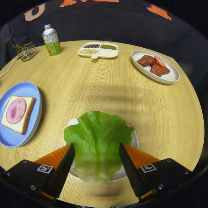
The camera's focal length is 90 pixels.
Prompt: Not the pixel distance, the real one: how far is pixel x=74, y=142 from the small white tray near x=134, y=141?
a: 154 mm
b: 109 mm
c: 77 mm
Response: b

Prompt: Distance of the small white tray near x=134, y=141 from the lens?
a: 159 mm
b: 239 mm
Response: a

Prompt: In terms of distance to the camera, which is greater: the bread near x=25, y=123 or pixel x=59, y=69?
a: the bread near x=25, y=123
b: pixel x=59, y=69
Response: b

Prompt: If I'm looking through this camera, how far away is pixel x=110, y=79?
a: 256 mm
b: 362 mm
Response: a

Prompt: Which sits closer to the camera, pixel x=24, y=122 or pixel x=108, y=86, in this frame?
a: pixel x=108, y=86
b: pixel x=24, y=122
Response: b

Prompt: Let me check the distance from the bread near x=25, y=123 to pixel x=59, y=69.
a: 51 mm
b: 107 mm
c: 224 mm
d: 25 mm
Response: c

Prompt: I'd like to know which is nearer the camera: pixel x=116, y=102 or pixel x=170, y=85.
a: pixel x=116, y=102
b: pixel x=170, y=85
Response: a

